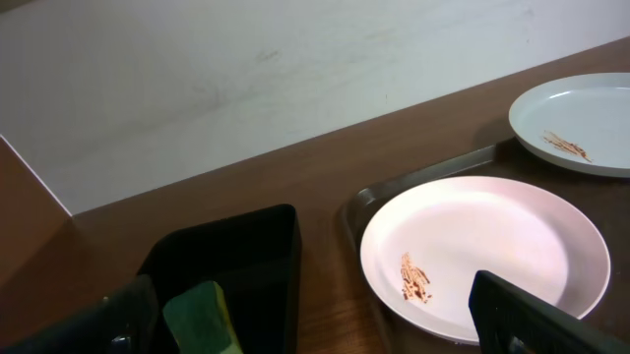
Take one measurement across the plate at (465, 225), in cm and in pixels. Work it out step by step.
Actual span ≈ 18.2 cm
Opposite edges: (369, 283), (594, 228)
Span in pixels = √((594 − 369)² + (283 − 228)²) = 232 px
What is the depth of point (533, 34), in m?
0.56
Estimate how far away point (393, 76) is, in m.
0.59
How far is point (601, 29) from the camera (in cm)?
56.6
